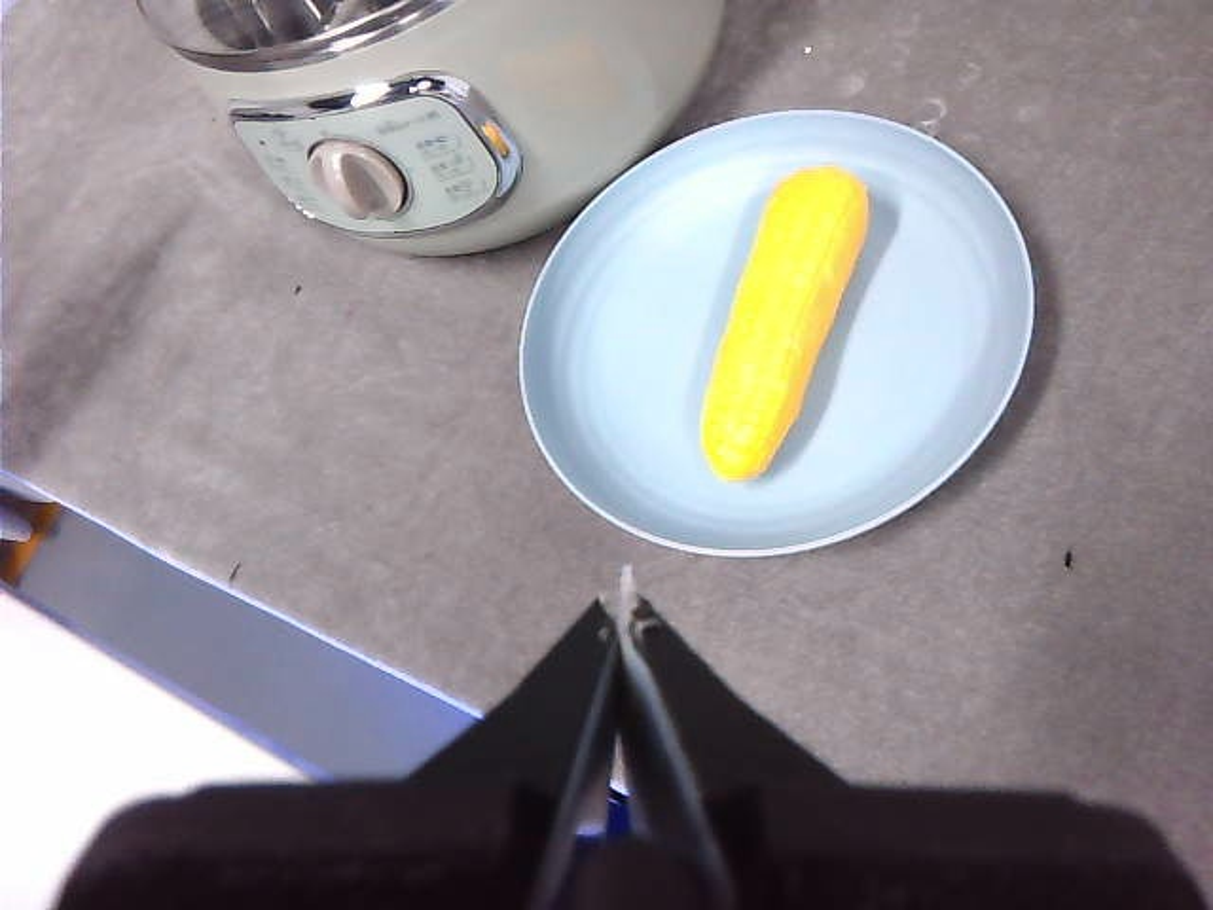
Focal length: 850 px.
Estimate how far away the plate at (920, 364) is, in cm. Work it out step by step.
True size: about 19.9 cm
Opposite edges: (522, 333), (1030, 333)
Size in the image = 1030 - 522 = 508 px
Distance = focal length * true size / size in the image = 850 * 19.9 / 508 = 33.3 cm
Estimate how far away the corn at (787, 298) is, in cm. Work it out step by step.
True size: about 13.1 cm
Opposite edges: (723, 478), (834, 168)
Size in the image = sqrt((834 - 723)^2 + (478 - 168)^2) = 329 px
Distance = focal length * true size / size in the image = 850 * 13.1 / 329 = 33.8 cm
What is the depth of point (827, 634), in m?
0.302
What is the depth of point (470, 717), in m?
0.340
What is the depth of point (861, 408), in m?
0.328
